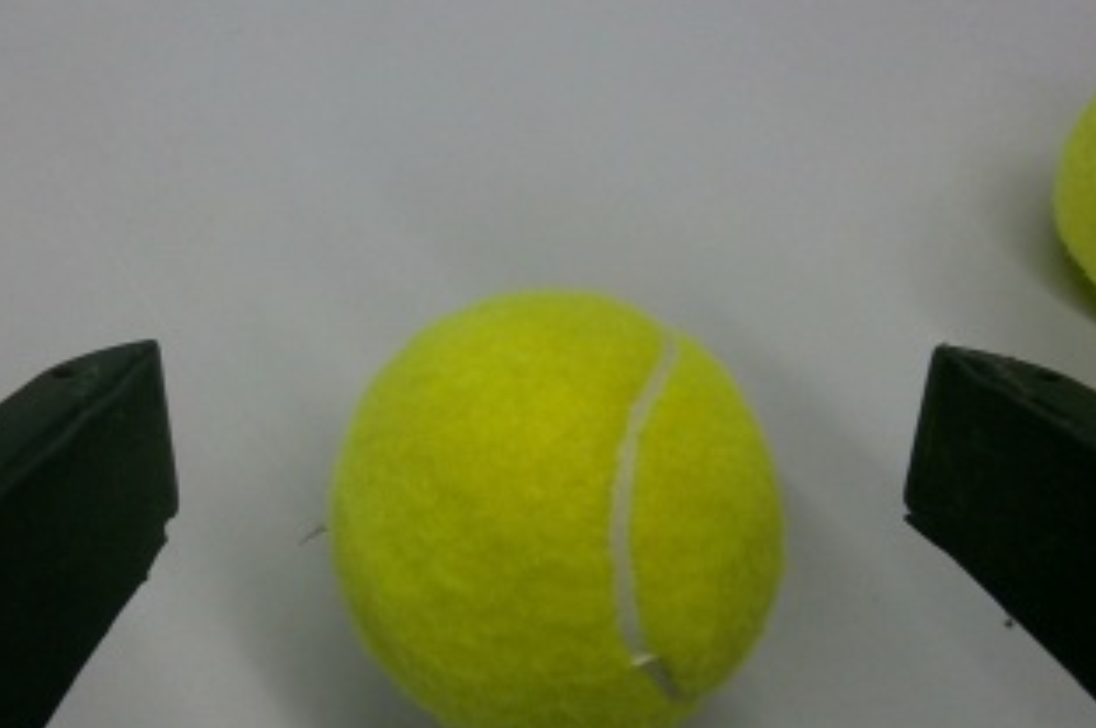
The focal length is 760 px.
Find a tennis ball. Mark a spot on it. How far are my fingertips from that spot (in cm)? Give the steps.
Where the fingertips would meet: at (535, 365), depth ≈ 11.2 cm
Tennis ball: at (555, 523), depth ≈ 8.6 cm
Forward = object depth - fingertip depth = 8.6 - 11.2 = -2.6 cm
Right of the fingertips ≈ 0.0 cm
Down from the fingertips ≈ 1.6 cm
Distance = √(forward² + right² + down²) = √((-2.6)² + 0.0² + 1.6²) = 3.1 cm
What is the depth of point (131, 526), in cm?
7.9
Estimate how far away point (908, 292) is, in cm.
17.3
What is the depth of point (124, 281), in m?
0.18
